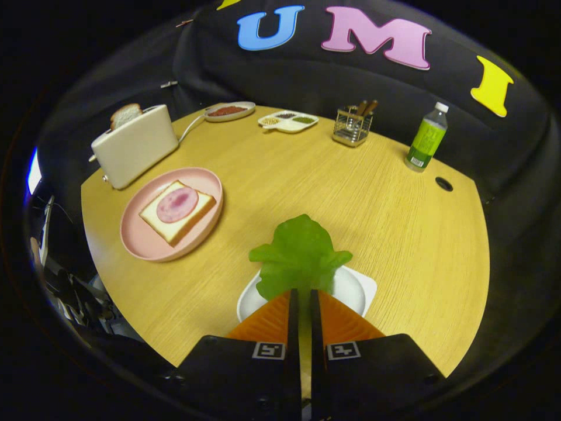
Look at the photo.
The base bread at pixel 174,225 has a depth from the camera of 10 inches.
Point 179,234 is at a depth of 10 inches.
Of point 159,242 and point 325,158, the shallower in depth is point 159,242.
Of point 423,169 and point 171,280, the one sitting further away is point 423,169.
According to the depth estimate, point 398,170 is 15 inches from the camera.
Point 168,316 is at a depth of 7 inches.
